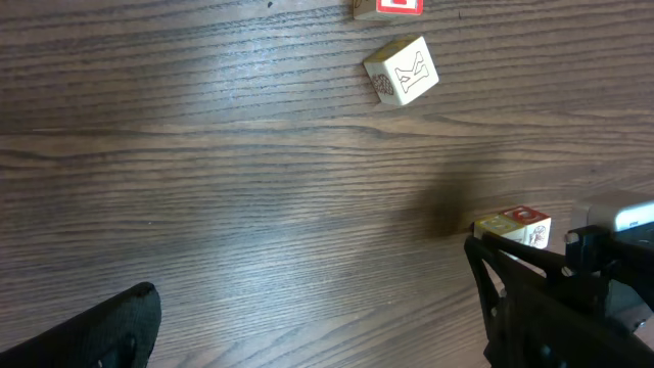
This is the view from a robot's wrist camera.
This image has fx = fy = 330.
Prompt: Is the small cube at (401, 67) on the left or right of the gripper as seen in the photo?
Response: Easy: right.

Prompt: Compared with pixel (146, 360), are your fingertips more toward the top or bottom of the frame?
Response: The fingertips are nearer the top of the frame than pixel (146, 360).

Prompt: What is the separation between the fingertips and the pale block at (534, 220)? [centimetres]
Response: 26.5 cm away.

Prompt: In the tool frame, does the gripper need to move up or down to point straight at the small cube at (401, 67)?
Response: Move up.

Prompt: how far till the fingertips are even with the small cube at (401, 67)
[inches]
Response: That'd be 5.3 in.

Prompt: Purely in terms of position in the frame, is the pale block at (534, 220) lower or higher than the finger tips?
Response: The pale block at (534, 220) is higher in the frame.

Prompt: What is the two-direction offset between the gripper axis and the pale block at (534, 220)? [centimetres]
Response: Go 18.1 cm to the right and 8.2 cm down.

